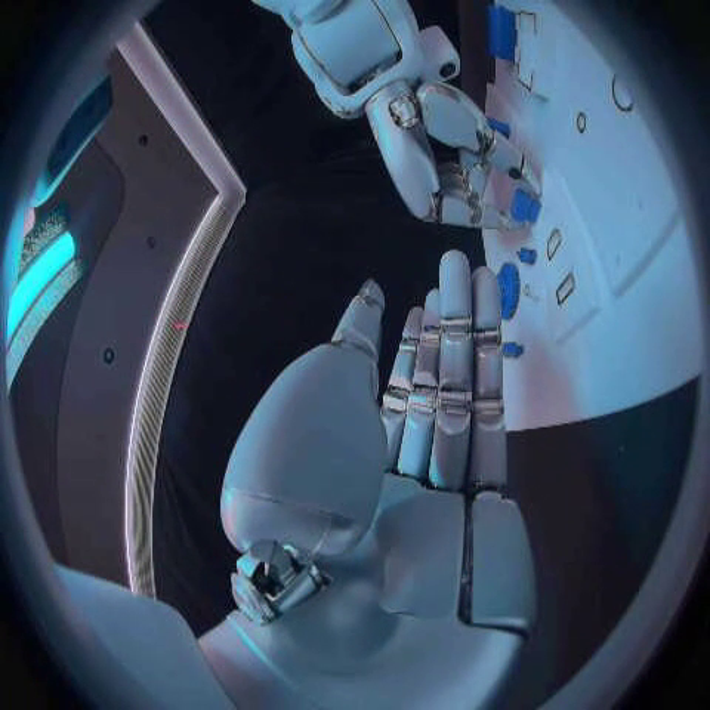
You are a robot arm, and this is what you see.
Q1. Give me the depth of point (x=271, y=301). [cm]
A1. Depth: 88.3 cm.

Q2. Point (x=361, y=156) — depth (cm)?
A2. About 105.1 cm.

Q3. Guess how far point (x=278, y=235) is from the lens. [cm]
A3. Around 102.5 cm.

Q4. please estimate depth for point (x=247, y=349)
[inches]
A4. Maybe 33.2 in.

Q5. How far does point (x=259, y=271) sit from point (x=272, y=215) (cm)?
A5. Looks like 39.9 cm.

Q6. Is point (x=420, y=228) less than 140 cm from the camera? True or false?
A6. true

